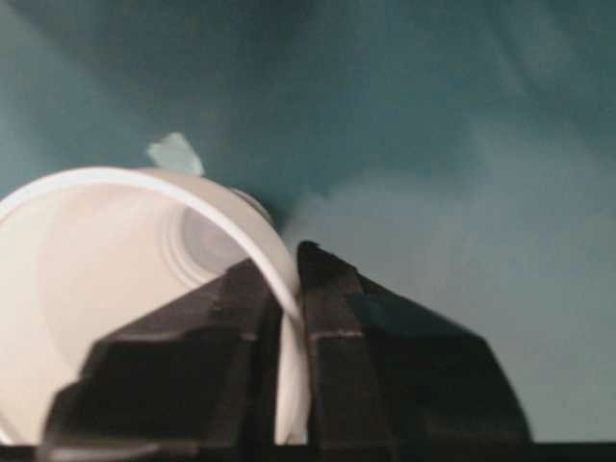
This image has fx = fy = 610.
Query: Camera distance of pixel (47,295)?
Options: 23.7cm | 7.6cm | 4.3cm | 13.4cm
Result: 13.4cm
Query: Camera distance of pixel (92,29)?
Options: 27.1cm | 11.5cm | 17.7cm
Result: 17.7cm
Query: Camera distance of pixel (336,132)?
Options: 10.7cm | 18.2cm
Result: 18.2cm
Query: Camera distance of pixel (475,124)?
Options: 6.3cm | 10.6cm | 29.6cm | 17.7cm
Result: 17.7cm
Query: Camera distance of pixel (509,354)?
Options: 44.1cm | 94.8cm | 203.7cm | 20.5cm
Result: 20.5cm
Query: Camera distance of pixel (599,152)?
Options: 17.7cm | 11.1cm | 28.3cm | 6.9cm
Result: 17.7cm
